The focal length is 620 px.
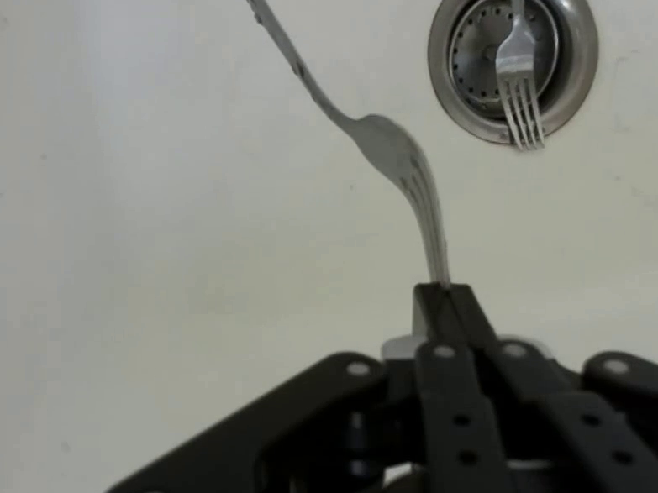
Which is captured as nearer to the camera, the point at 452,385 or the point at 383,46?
the point at 452,385

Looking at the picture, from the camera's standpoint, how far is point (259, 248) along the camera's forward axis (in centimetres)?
38.2

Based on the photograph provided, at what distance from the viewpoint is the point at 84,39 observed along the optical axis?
0.349 metres

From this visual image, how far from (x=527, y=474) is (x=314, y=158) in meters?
0.303

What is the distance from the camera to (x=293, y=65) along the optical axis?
37.1cm

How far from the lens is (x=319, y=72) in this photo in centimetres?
37.4

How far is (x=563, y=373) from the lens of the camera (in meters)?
0.126

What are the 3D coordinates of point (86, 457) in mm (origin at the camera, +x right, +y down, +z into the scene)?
(-151, 132, 384)

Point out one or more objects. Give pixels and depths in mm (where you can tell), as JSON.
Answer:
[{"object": "steel drain", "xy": [439, 51], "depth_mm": 388}, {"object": "drain fork", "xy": [517, 60], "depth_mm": 398}, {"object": "held fork", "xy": [381, 140]}]

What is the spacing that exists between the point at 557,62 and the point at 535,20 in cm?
3.0

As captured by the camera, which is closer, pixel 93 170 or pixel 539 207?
pixel 93 170

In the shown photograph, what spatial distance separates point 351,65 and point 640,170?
20.5 cm

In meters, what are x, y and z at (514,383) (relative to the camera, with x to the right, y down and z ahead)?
(0.035, 0.026, 0.116)

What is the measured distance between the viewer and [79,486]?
0.386 metres

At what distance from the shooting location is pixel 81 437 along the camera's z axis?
0.382m

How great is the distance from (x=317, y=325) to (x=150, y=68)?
18.3 centimetres

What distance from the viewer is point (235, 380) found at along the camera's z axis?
388 millimetres

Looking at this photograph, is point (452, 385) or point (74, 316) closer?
point (452, 385)
